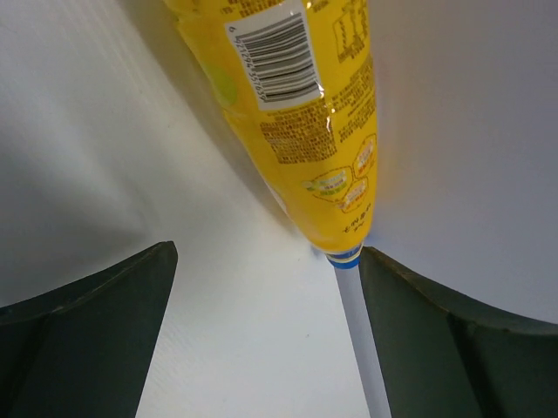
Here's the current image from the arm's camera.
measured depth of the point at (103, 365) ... 3.5 inches
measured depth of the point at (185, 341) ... 7.7 inches
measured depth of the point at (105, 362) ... 3.6 inches
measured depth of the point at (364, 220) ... 7.8 inches
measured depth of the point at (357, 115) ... 5.4 inches
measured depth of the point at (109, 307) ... 3.6 inches
